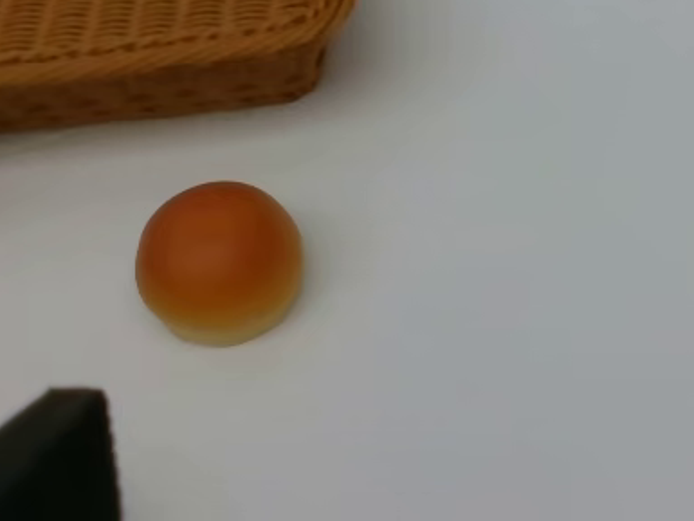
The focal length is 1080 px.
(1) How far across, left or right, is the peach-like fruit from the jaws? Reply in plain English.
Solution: Looks like 9.5cm left.
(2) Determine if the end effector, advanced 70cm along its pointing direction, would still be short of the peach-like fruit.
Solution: no
